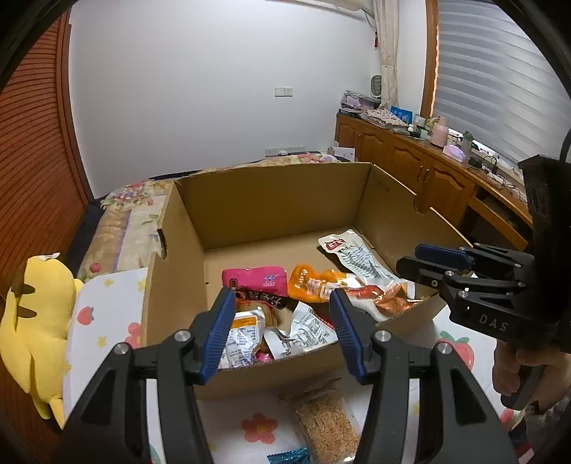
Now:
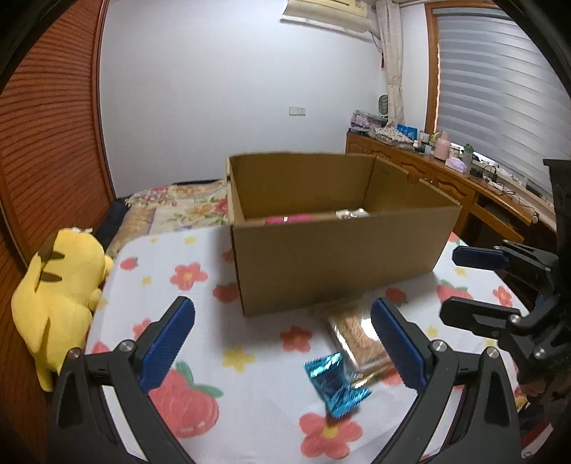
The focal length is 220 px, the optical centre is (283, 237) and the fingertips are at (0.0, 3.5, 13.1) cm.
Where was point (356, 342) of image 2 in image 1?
[325, 441]
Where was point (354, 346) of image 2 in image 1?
[322, 446]
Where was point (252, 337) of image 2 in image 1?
[209, 426]
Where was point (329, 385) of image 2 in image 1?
out of view
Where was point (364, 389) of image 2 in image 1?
out of view
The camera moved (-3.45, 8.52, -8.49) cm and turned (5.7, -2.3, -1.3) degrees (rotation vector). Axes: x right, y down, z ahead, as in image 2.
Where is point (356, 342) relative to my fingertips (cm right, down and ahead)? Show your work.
Match in image 1: (325, 441)
Lens distortion: too large to triangulate
Depth ~ 18.9 cm
Right of the camera ~ 7.1 cm
Down from the camera ~ 10.3 cm
From the fingertips = (right, down, depth) - fingertips = (7.1, 10.3, 18.9) - (0.0, 3.5, 13.1) = (7.1, 6.8, 5.8) cm
Would closing now pinch that exact spot? no
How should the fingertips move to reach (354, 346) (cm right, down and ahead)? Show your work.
Match in image 1: (322, 446)
Lens distortion: too large to triangulate
Depth ~ 18.6 cm
Right of the camera ~ 6.8 cm
Down from the camera ~ 10.6 cm
From the fingertips = (right, down, depth) - fingertips = (6.8, 10.6, 18.6) - (0.0, 3.5, 13.1) = (6.8, 7.1, 5.5) cm
Would closing now pinch that exact spot? no
